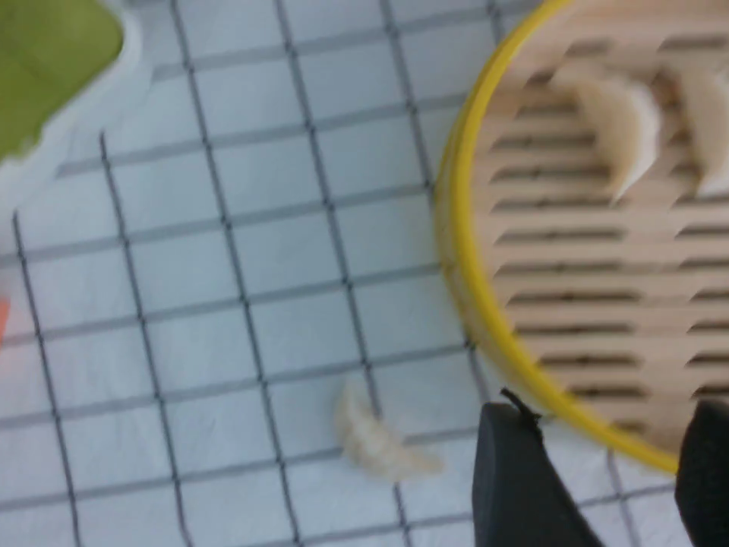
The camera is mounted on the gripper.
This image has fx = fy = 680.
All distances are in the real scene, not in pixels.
measured distance the point at (89, 227) to the point at (506, 413)	251 mm.
lens-to-point at (506, 413) distance	109 mm.
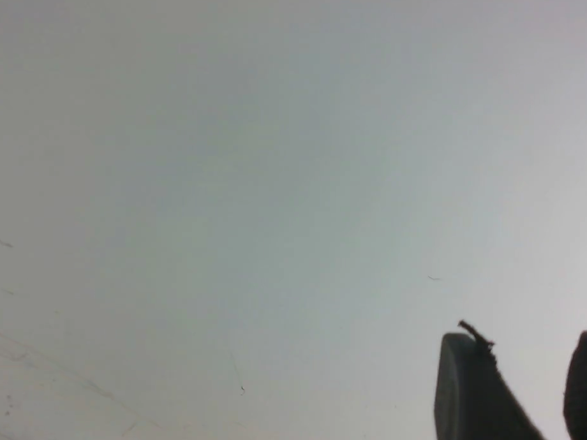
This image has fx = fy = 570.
measured distance the point at (366, 329) to the point at (572, 192)	228 mm.
lens-to-point at (366, 329) distance	567 mm.
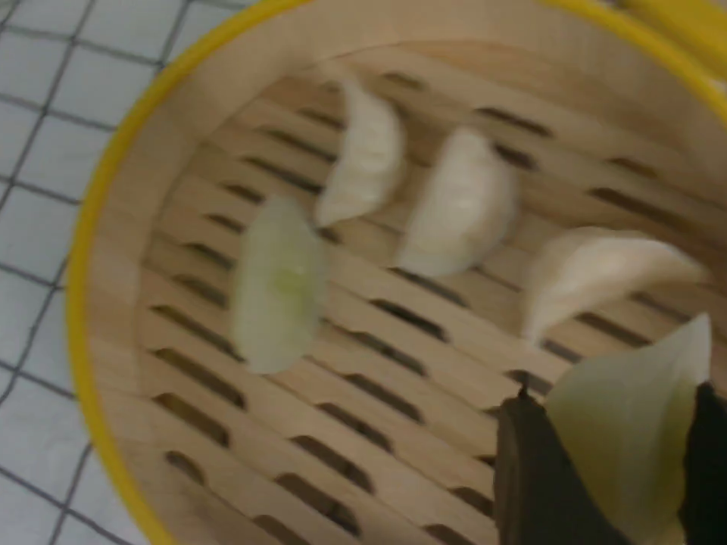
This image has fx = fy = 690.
measured distance the point at (45, 125) to the point at (512, 222)	245 mm.
lens-to-point at (512, 222) distance	251 mm.
